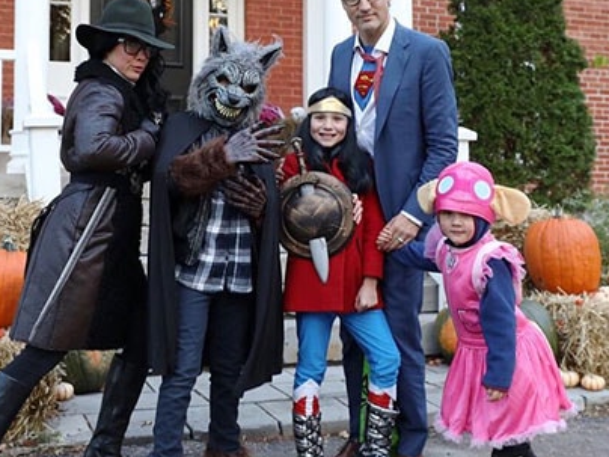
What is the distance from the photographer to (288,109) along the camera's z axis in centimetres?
820

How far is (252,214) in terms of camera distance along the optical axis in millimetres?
2776

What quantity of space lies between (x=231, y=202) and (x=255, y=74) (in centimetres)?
47

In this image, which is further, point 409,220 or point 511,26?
point 511,26

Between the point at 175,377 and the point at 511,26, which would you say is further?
the point at 511,26

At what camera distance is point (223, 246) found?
2.79 metres

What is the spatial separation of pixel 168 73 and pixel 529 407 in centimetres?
586

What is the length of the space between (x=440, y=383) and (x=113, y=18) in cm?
296

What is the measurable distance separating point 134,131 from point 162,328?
704 mm

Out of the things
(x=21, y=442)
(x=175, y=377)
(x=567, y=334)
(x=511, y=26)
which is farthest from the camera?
(x=511, y=26)

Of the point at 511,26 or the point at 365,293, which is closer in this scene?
the point at 365,293

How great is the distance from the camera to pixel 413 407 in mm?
3158

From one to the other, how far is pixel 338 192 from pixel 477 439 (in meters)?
1.03

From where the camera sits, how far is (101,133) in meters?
2.61

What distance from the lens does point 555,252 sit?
5622 millimetres

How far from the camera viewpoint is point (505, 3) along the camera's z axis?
7.31 m

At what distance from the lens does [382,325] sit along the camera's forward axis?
306 cm

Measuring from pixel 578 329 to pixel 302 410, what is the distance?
267 cm

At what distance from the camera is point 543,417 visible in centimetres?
276

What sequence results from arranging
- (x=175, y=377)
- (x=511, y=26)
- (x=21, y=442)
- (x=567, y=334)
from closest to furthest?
(x=175, y=377), (x=21, y=442), (x=567, y=334), (x=511, y=26)

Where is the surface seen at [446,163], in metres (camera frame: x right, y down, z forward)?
(0.57, -0.26, 3.16)

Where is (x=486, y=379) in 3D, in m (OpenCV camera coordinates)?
(0.63, 0.52, 2.71)

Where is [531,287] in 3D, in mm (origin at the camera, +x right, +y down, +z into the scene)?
(1714, 447, 5950)
